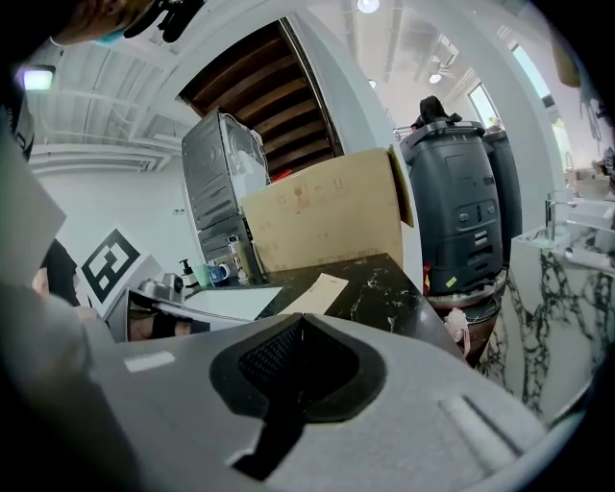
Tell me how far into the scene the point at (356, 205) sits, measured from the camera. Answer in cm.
40.3 cm
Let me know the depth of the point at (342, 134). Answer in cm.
145.5 cm
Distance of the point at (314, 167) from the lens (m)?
0.393 m
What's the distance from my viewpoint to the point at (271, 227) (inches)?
19.3 in
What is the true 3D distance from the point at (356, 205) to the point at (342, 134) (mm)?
1601 mm
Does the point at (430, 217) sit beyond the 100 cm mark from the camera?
no
